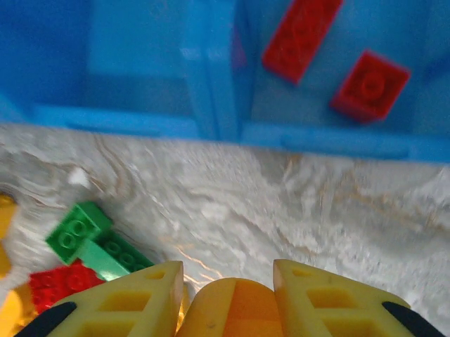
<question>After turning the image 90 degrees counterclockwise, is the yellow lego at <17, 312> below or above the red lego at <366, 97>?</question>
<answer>Below</answer>
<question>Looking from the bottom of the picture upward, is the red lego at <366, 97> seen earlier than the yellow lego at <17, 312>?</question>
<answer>No</answer>
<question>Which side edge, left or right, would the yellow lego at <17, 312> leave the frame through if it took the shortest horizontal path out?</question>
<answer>Left</answer>
